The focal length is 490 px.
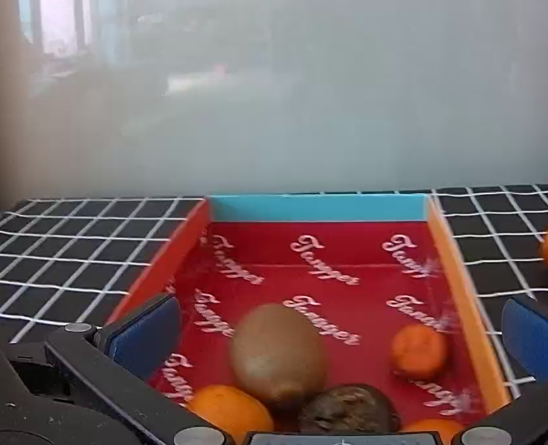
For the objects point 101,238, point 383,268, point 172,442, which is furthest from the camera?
point 101,238

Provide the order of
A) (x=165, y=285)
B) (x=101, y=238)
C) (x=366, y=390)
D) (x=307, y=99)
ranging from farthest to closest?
(x=307, y=99), (x=101, y=238), (x=165, y=285), (x=366, y=390)

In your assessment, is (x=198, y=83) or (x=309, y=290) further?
(x=198, y=83)

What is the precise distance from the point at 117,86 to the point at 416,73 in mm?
353

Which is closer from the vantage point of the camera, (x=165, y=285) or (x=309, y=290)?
(x=165, y=285)

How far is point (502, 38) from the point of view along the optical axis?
0.468 metres

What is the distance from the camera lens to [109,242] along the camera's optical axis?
0.447 m

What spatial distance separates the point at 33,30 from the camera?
544 millimetres

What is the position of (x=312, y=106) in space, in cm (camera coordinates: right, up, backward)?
(4.1, 12.9, -53.3)

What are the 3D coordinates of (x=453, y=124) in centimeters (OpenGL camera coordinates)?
(20.0, 10.9, -51.5)

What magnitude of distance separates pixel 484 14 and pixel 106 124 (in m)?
0.464

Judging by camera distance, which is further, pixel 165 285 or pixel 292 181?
pixel 292 181

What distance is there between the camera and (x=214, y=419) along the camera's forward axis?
189mm

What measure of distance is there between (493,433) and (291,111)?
503 mm

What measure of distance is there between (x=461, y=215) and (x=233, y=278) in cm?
22.5

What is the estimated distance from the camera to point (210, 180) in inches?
23.02

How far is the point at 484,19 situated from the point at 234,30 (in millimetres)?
278

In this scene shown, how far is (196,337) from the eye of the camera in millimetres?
302

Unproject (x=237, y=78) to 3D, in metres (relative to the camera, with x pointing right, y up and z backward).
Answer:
(-0.043, 0.160, -0.534)

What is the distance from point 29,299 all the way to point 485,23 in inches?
20.43

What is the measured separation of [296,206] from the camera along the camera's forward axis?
0.361 m

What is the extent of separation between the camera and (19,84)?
22.65 inches

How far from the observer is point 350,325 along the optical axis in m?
0.302
